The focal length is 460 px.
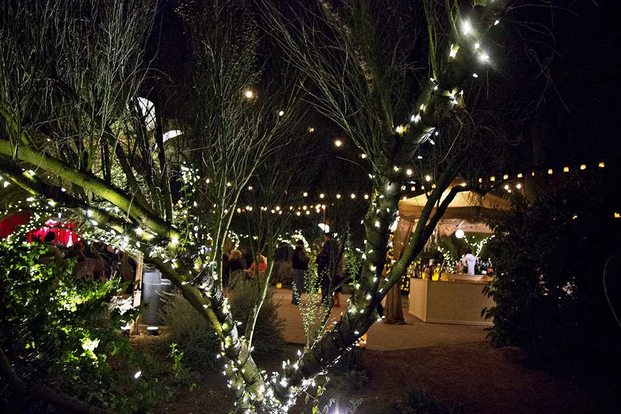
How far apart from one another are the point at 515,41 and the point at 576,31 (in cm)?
218

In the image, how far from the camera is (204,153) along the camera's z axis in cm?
479

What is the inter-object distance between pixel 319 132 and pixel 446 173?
7.23 meters

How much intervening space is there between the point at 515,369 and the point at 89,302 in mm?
5413

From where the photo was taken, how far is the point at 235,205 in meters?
4.39

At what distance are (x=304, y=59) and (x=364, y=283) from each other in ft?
6.25

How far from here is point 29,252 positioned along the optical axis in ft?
12.5

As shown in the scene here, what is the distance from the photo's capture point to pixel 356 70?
3.81 meters

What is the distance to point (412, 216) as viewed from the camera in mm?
9109

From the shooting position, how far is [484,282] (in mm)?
10531

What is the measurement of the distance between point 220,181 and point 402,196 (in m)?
4.13

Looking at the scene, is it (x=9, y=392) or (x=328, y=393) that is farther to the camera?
(x=328, y=393)

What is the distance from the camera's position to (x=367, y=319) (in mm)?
3627

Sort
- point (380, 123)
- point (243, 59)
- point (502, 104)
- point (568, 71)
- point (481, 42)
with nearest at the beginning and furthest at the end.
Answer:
point (481, 42) → point (380, 123) → point (243, 59) → point (502, 104) → point (568, 71)

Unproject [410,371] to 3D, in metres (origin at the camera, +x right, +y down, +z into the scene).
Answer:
(1.37, 2.25, 6.27)

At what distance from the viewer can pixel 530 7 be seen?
19.5 feet

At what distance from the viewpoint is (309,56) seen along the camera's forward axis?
4.29 metres

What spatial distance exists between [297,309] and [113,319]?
7.62m

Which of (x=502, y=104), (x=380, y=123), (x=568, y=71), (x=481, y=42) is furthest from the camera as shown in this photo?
(x=568, y=71)

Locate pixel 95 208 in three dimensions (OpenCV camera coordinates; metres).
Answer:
(-1.49, 0.01, 3.17)

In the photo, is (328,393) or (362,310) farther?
(328,393)

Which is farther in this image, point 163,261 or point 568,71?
point 568,71

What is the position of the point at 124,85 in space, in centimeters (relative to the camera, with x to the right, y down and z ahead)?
(-153, -100, 377)
